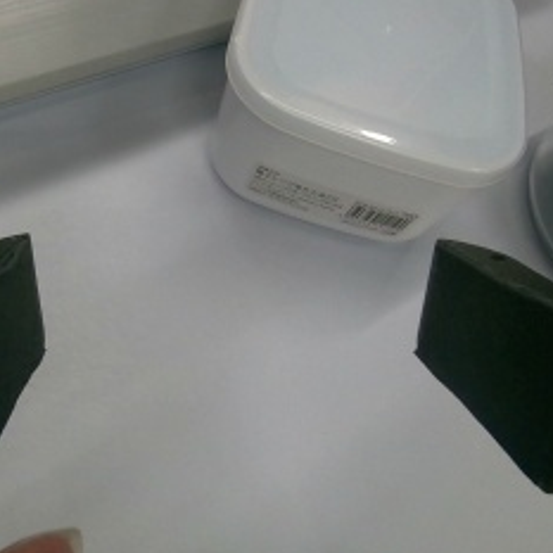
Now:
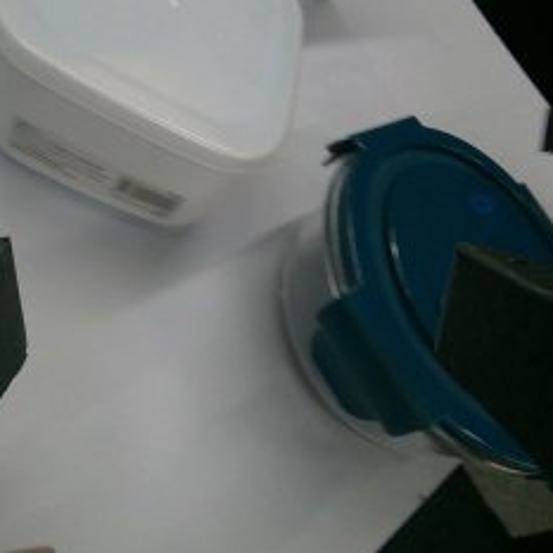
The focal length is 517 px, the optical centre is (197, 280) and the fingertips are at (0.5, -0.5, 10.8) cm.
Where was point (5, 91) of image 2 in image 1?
[246, 140]
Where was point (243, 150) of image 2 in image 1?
[480, 164]
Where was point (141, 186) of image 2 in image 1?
[373, 210]
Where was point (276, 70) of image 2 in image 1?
[500, 74]
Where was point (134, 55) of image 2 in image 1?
[364, 90]
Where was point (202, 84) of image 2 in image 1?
[431, 105]
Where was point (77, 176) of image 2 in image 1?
[309, 208]
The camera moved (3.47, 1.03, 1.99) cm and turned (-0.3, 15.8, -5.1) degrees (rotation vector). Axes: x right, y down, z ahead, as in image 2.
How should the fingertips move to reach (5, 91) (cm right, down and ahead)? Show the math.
In image 1: (246, 140)
Lens distortion: small
With the camera's turn undone = (246, 140) rotated by (0.3, -15.8, 5.1) degrees = (115, 134)
Parallax in x = 115 - 5 = 110 px
Pixels from centre = 115 - 197 = -82 px
Depth = (focal length × move right - pixels from centre × move ahead) / parallax = (517 × 3.47 - (-82) × 1.99) / 110 = (1793.99 - (-163.18)) / 110 = 1957.17 / 110 = 17.8 cm
Right of the camera = (x - centre x) × depth / focal length = (5 - 197) × 17.8 / 517 = -6.6 cm
Down from the camera = (y - centre y) × depth / focal length = (91 - 280) × 17.8 / 517 = -6.5 cm
Offset = (right, down, depth) - fingertips = (-6.6, -6.5, 17.8) - (0.5, -0.5, 10.8) = (-7.1, -6.0, 7.0) cm
If I closed now, would that point be between the fingertips? no
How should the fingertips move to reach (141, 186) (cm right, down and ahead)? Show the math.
In image 1: (373, 210)
Lens distortion: small
With the camera's turn undone = (373, 210) rotated by (0.3, -15.8, 5.1) degrees = (230, 220)
Parallax in x = 230 - 141 = 89 px
Pixels from centre = 230 - 197 = 33 px
Depth = (focal length × move right - pixels from centre × move ahead) / parallax = (517 × 3.47 - 33 × 1.99) / 89 = (1793.99 - 65.67) / 89 = 1728.32 / 89 = 19.4 cm
Right of the camera = (x - centre x) × depth / focal length = (141 - 197) × 19.4 / 517 = -2.1 cm
Down from the camera = (y - centre y) × depth / focal length = (186 - 280) × 19.4 / 517 = -3.5 cm
Offset = (right, down, depth) - fingertips = (-2.1, -3.5, 19.4) - (0.5, -0.5, 10.8) = (-2.6, -3.0, 8.6) cm
If I closed now, would that point be between the fingertips? no
